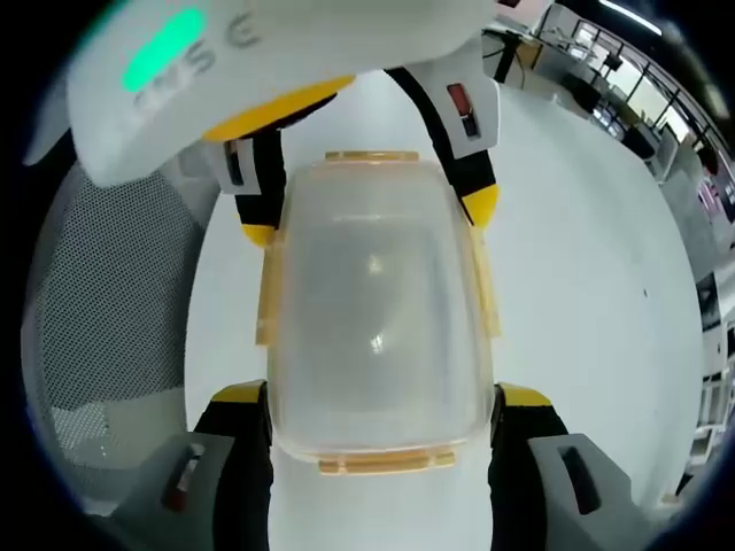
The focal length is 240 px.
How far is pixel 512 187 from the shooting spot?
241mm

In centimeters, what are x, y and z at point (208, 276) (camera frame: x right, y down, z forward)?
(-15.9, -0.3, 19.1)

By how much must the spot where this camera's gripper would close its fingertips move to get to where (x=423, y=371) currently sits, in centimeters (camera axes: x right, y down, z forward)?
(2.5, 1.5, 4.6)

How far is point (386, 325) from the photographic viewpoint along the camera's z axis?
0.184 meters

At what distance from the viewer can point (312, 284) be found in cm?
19.2

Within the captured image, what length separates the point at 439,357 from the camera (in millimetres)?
177

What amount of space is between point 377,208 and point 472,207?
11.0 centimetres

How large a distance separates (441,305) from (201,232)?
0.267 metres

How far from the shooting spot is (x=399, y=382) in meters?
0.171

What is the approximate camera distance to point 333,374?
17.1cm

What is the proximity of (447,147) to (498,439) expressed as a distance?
12.5 centimetres

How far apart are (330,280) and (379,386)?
0.301 feet

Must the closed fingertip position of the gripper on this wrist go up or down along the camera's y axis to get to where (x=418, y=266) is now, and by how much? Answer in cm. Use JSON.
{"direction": "up", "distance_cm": 6.5}

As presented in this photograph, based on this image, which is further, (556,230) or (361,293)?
(556,230)

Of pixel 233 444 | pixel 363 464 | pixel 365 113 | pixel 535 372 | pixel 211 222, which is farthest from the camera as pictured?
pixel 365 113

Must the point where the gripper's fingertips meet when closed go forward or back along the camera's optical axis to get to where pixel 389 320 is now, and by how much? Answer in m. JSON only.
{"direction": "forward", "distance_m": 0.058}

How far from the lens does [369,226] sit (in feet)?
0.676

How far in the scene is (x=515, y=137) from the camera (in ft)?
0.929

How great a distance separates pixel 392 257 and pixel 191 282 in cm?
21.7

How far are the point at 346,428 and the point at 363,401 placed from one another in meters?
0.027

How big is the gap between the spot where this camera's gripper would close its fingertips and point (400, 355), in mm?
51

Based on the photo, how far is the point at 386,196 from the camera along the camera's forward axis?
0.677 feet

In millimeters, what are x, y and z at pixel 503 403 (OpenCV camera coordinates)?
(58, 57, 89)

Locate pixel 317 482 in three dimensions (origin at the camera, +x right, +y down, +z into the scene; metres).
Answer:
(-0.046, 0.160, 0.136)

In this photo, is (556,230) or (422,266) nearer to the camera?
(422,266)

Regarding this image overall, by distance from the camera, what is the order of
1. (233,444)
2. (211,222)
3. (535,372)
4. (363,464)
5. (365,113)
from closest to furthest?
(233,444) < (363,464) < (535,372) < (211,222) < (365,113)

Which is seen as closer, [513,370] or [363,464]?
[363,464]
